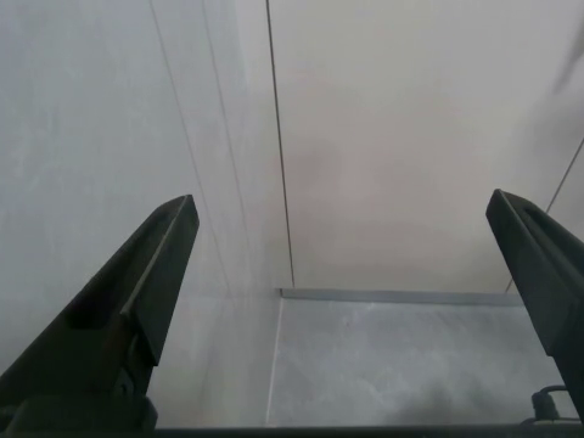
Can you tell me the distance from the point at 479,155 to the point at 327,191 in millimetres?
210

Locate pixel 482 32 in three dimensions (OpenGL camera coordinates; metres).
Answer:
(0.194, 0.190, -0.393)

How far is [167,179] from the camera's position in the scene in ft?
0.94

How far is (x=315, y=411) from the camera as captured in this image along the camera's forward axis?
0.68 metres

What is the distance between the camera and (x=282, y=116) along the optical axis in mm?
475

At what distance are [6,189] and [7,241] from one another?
21mm

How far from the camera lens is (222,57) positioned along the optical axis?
0.37m

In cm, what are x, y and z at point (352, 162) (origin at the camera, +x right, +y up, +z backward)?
(8.0, 7.6, -52.8)

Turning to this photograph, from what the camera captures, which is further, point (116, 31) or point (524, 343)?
point (524, 343)

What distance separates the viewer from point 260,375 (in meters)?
0.63

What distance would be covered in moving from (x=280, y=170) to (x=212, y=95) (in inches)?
7.69

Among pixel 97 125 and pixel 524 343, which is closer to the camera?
pixel 97 125

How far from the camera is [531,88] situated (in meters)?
0.44

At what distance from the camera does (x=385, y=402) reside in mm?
688

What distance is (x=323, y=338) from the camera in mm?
781

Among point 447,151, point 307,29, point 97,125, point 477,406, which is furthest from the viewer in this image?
point 477,406

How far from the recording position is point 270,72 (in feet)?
1.43

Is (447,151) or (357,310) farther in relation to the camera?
(357,310)

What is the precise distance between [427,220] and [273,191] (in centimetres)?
24.2

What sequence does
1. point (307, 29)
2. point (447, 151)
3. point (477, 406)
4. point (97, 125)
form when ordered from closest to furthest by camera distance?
point (97, 125), point (307, 29), point (447, 151), point (477, 406)

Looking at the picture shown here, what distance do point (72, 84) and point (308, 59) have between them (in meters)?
0.28

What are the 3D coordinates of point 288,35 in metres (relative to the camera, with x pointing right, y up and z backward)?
(-0.003, 0.186, -0.406)

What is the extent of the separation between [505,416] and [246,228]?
0.57 m
